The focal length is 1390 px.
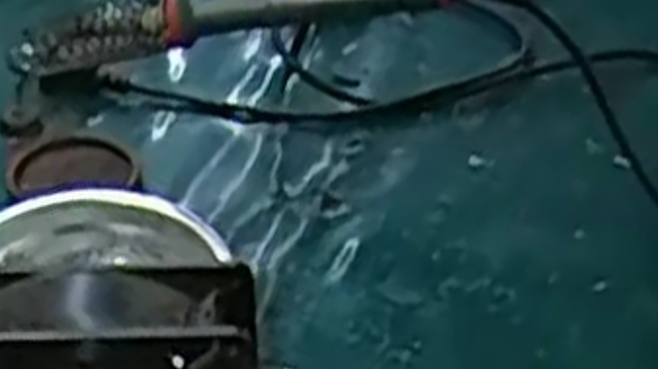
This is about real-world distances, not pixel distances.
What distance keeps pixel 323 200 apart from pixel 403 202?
0.133ft

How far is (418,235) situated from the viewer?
67.5cm

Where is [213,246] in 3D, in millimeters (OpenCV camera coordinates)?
(-51, 28, 614)

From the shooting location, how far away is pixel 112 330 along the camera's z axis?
17.34 inches

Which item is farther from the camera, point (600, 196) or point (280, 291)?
point (600, 196)

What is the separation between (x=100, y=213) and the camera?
2.043ft

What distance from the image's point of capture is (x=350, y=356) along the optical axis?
0.612 m

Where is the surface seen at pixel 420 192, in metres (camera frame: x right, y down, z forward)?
(0.045, 0.004, 0.693)

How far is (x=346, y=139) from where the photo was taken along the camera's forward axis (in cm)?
73.1

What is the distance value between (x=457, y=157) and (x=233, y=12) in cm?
15.1

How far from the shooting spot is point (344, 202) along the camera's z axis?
694 millimetres

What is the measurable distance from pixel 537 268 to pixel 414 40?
0.625 feet

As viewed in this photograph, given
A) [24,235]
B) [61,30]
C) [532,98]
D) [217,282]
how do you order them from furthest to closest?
1. [532,98]
2. [61,30]
3. [24,235]
4. [217,282]

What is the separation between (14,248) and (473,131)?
25.8 cm

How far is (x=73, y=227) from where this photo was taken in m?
0.622

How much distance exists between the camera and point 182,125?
2.472 feet

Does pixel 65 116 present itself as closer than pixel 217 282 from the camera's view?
No

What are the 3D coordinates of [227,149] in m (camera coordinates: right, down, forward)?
(-0.052, -0.018, 0.715)

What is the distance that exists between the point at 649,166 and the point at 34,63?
1.052 ft

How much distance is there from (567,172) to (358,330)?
0.155 meters

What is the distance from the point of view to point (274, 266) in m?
0.645

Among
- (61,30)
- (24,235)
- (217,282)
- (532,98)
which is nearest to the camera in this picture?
(217,282)
